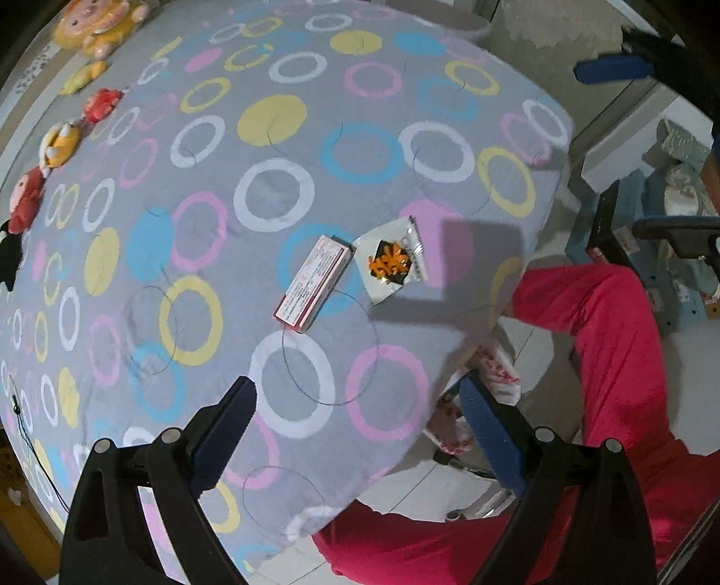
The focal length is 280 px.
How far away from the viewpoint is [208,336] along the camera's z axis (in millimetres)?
291

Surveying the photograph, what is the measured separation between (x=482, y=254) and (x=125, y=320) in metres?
0.49

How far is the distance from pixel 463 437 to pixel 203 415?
1.958ft

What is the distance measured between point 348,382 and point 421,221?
0.20 m

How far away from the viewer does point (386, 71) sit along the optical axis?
1.139 ft

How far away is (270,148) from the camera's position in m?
0.33

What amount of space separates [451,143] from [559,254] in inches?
30.51

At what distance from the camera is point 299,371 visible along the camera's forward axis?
0.937ft

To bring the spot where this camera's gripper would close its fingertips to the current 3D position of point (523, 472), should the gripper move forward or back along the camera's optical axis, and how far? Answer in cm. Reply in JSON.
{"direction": "back", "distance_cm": 7.3}

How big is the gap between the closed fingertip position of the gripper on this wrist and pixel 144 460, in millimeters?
100

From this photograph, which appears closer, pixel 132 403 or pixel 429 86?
pixel 132 403

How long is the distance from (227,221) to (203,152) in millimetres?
144

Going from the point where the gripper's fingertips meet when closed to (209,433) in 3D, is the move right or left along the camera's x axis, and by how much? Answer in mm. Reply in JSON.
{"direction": "left", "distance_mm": 48}

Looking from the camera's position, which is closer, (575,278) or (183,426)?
(183,426)

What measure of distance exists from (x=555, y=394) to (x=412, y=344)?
80.5cm

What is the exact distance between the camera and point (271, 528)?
0.842ft

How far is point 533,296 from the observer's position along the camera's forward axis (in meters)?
0.51

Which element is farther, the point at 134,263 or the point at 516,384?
the point at 516,384

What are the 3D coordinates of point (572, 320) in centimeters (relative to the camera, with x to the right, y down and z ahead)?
(40.4, 3.2, 40.3)

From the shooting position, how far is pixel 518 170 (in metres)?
0.33

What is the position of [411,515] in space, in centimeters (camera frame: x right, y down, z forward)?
(17.2, 67.7, 67.8)

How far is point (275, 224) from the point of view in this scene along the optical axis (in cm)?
31.2

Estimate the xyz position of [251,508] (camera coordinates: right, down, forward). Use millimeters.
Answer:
(-133, 259, 259)

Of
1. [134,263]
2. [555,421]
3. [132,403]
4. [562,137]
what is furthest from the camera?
[555,421]

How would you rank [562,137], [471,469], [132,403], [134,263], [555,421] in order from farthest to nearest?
[555,421]
[471,469]
[562,137]
[134,263]
[132,403]

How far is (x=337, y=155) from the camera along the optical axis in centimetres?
32.4

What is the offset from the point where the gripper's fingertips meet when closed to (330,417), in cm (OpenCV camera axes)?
(-2.8, 8.8, 14.8)
